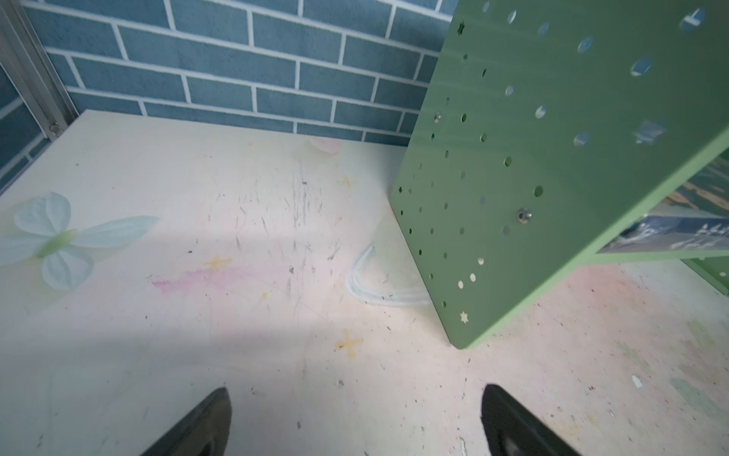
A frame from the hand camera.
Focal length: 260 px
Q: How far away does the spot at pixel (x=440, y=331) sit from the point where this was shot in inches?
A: 9.3 in
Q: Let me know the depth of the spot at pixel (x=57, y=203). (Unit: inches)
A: 9.5 in
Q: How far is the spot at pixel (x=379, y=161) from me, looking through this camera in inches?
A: 16.3 in
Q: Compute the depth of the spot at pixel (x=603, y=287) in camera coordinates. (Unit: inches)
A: 13.2 in
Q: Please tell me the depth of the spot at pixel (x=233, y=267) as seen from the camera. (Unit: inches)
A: 9.3 in
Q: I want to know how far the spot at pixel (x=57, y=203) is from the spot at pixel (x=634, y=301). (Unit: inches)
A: 26.0 in
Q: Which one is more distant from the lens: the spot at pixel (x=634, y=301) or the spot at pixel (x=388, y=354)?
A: the spot at pixel (x=634, y=301)
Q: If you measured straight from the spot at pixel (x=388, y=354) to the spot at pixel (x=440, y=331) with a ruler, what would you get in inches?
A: 2.3 in
